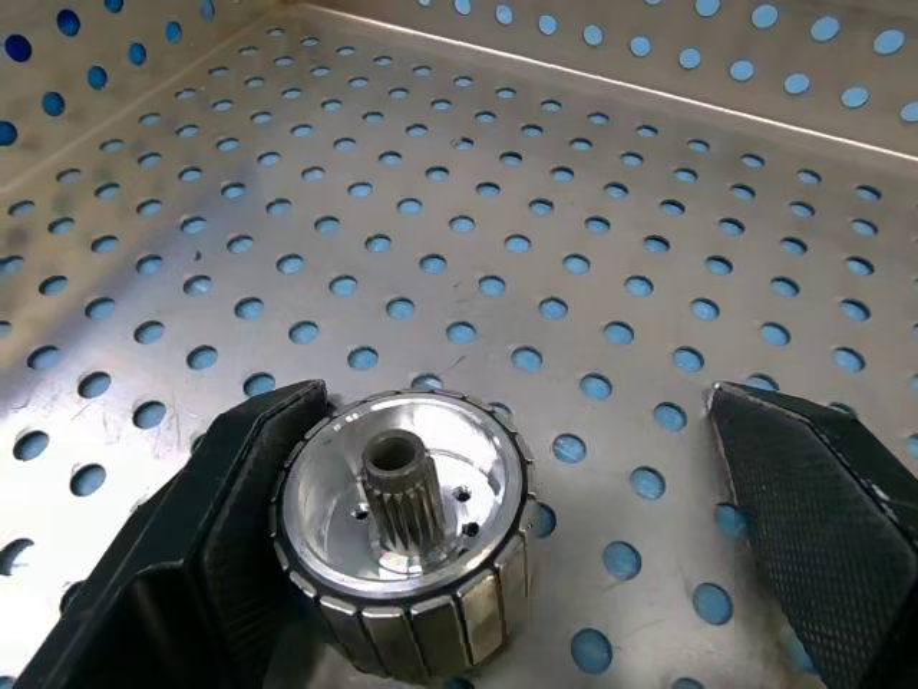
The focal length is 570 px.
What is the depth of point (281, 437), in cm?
8.6
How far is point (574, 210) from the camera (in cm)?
14.2
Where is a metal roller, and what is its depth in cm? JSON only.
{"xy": [409, 543], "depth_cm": 7.2}
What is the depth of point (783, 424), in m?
0.079
